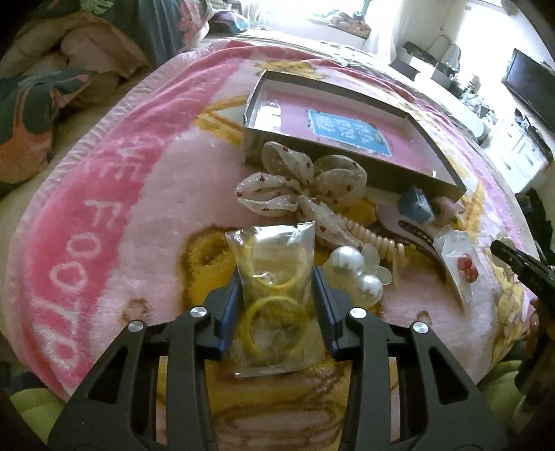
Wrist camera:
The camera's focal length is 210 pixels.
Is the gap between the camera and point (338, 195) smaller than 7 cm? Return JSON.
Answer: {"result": false}
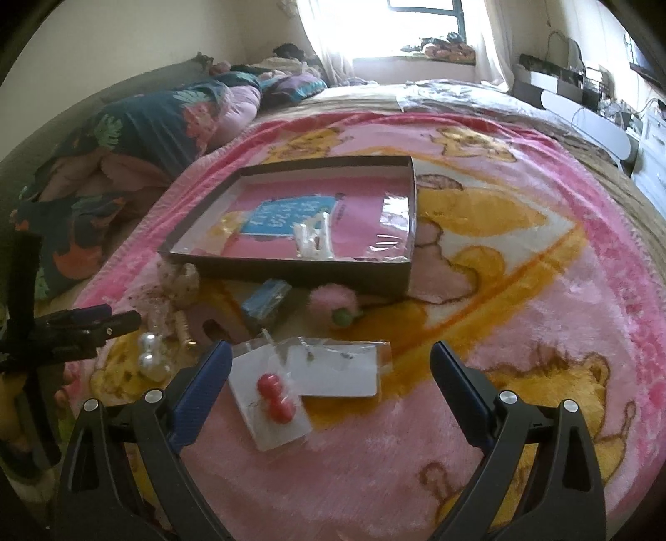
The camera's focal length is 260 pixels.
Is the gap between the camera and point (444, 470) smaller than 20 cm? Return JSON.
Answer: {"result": true}
